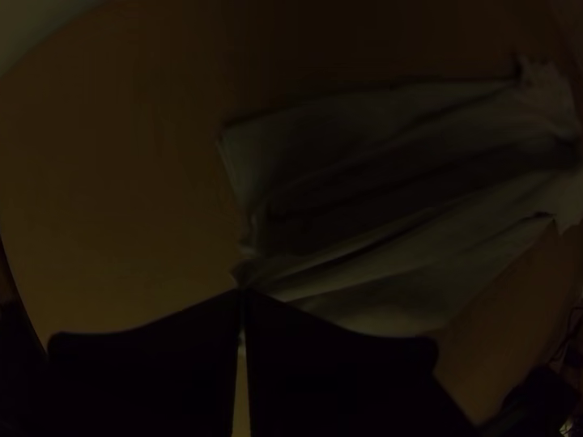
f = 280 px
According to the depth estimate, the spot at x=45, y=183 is 193 mm from the camera.
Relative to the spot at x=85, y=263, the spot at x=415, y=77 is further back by 33 mm.
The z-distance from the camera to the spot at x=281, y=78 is 220 mm.
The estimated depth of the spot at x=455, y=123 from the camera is 233 mm.
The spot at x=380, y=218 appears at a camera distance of 219 mm.
